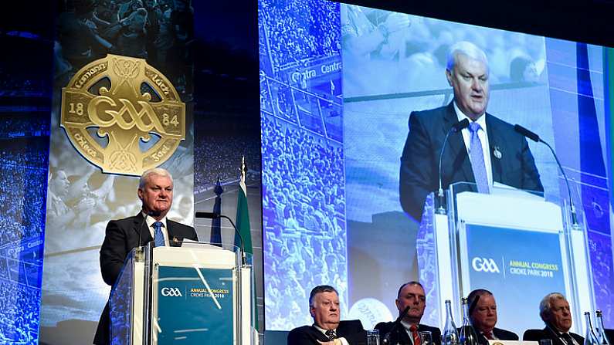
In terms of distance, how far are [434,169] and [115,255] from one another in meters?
2.73

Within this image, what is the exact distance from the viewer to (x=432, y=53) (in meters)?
5.89

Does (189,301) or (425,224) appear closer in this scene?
(189,301)

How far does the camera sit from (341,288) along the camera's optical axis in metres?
5.16

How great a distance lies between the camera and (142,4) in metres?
5.28

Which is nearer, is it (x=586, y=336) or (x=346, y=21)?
(x=586, y=336)

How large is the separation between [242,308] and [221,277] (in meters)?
0.11

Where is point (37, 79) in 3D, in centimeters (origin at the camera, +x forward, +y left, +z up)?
(486, 162, 56)

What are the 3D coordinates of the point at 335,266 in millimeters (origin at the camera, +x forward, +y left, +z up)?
(5195, -184, -605)

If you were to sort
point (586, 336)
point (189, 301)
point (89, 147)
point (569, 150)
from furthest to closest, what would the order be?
point (569, 150) → point (89, 147) → point (586, 336) → point (189, 301)

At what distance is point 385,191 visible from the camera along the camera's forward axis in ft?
17.8

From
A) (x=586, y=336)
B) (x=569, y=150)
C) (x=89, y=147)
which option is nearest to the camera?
(x=586, y=336)

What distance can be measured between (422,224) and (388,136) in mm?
647

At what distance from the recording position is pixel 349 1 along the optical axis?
5.83 m

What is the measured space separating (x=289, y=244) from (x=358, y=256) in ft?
1.59

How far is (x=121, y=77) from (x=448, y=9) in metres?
2.61

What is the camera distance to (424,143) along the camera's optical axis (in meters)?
5.68

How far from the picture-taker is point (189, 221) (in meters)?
5.01

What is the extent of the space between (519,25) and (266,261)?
296 cm

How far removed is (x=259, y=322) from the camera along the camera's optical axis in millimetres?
4859

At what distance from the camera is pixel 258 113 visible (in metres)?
5.37

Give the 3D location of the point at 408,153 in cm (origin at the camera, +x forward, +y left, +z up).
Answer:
(561, -71, 13)
